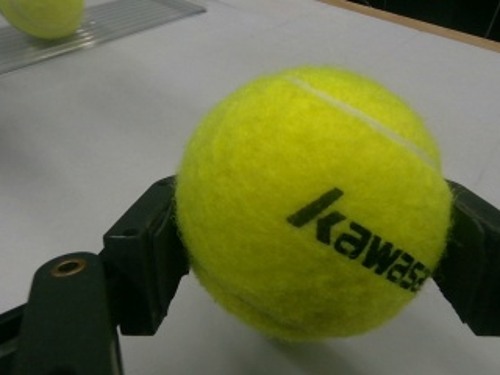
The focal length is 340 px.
For my lab report, what is the width of the tennis ball at pixel (314, 196)? Give it in inches. Answer in JSON.
Answer: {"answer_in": 1.9}
